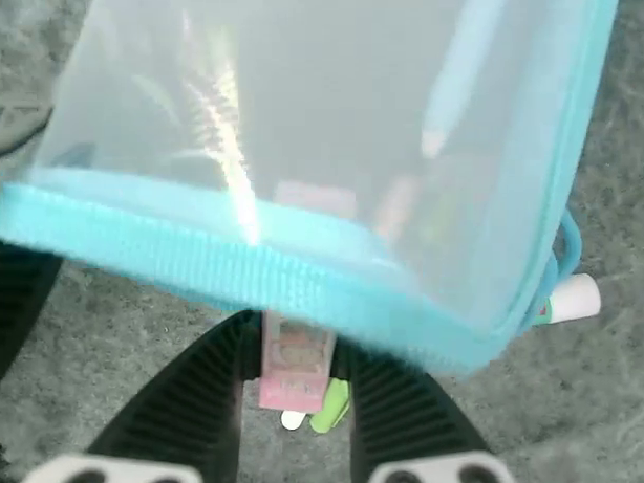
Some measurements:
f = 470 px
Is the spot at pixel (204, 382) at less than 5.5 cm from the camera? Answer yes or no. No.
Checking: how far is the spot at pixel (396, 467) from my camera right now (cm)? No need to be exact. 8 cm.
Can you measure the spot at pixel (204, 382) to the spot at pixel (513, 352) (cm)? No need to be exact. 19 cm.
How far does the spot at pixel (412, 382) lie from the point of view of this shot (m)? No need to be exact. 0.10 m.
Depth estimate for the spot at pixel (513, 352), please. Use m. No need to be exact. 0.24 m.
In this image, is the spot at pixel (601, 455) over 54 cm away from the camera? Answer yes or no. No.
